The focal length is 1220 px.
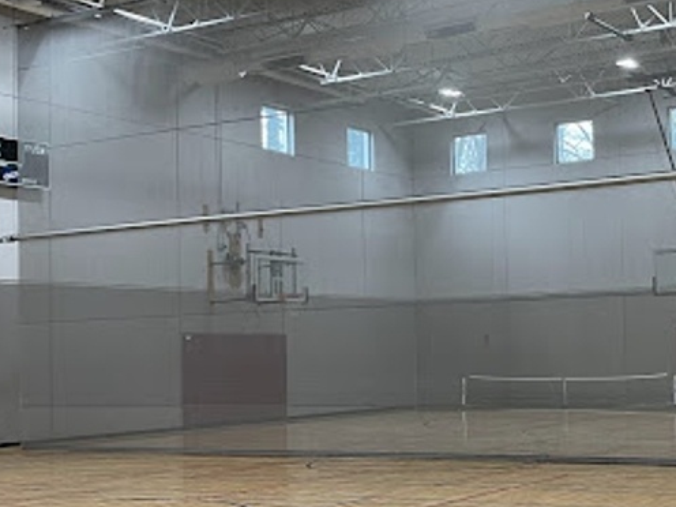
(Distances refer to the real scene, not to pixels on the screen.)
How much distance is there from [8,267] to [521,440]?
10.1 meters

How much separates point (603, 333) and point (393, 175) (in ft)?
13.2

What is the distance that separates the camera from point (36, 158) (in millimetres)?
21485

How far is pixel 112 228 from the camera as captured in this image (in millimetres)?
20015

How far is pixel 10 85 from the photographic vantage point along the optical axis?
2253 centimetres

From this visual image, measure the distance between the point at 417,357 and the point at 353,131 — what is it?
3.51m

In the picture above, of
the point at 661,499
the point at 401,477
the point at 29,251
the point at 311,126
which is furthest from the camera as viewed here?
the point at 29,251

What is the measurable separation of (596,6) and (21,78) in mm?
10938

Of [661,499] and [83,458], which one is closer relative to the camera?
[661,499]

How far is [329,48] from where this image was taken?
59.7 ft

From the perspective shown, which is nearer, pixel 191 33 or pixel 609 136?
pixel 609 136

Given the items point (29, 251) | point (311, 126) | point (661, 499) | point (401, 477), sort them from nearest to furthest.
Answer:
point (661, 499), point (401, 477), point (311, 126), point (29, 251)

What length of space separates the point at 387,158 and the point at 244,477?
5100 millimetres

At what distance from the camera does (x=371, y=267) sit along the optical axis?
18.6 m

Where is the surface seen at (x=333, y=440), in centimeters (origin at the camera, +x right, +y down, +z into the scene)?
(-6, 280, 1829)

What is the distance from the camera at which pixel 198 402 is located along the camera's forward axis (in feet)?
66.1

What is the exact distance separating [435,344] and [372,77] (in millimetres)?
4053

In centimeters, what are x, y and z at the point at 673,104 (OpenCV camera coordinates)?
(444, -199, 1579)

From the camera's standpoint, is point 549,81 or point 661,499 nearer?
point 661,499

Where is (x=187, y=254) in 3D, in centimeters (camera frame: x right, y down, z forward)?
(-233, 2, 1963)

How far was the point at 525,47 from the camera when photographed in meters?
16.6

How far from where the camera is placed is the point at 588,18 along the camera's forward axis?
16.3 meters

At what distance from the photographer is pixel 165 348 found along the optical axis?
20129 mm
